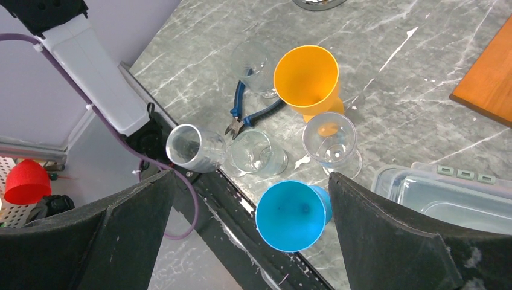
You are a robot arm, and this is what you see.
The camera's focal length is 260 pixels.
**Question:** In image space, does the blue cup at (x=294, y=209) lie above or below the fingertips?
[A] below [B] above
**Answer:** A

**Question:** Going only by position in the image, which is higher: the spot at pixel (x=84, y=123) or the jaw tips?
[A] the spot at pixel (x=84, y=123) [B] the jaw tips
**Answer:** A

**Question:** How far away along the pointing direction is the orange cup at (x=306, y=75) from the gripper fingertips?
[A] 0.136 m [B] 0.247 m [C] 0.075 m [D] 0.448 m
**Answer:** B

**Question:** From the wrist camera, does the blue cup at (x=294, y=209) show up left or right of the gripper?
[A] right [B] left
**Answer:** A

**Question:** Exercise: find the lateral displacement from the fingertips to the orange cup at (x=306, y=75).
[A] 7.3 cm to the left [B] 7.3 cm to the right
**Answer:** B

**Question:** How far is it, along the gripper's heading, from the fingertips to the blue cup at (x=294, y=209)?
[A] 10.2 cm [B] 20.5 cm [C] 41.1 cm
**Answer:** A

